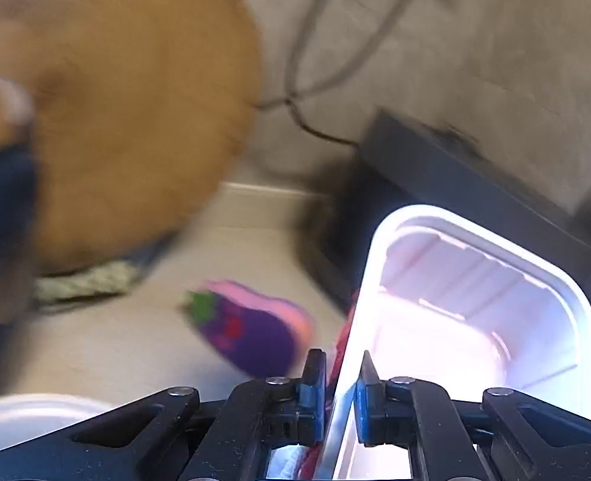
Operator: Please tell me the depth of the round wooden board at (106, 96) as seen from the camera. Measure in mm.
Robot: around 338 mm
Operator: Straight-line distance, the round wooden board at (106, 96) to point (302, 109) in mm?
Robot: around 312 mm
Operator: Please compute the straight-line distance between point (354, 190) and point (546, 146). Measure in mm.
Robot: around 358 mm
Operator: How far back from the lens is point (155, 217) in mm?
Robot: around 383 mm
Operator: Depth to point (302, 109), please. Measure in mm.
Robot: around 593 mm
